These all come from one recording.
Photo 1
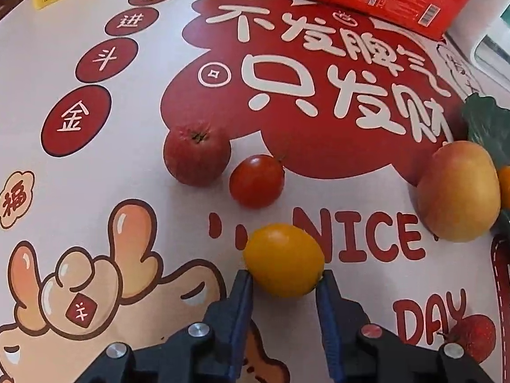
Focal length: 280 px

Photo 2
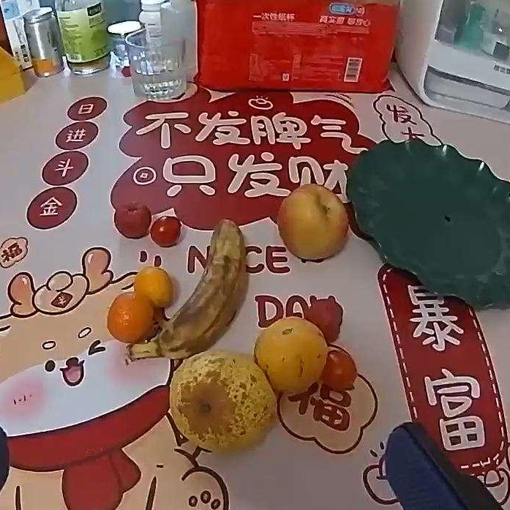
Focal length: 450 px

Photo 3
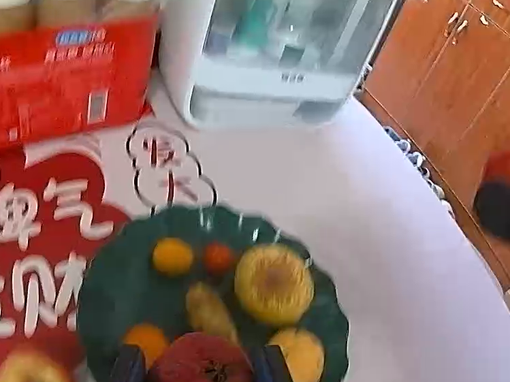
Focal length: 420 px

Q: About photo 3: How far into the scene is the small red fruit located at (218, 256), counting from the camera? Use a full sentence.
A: The distance between the lens and the small red fruit located at (218, 256) is 0.387 m.
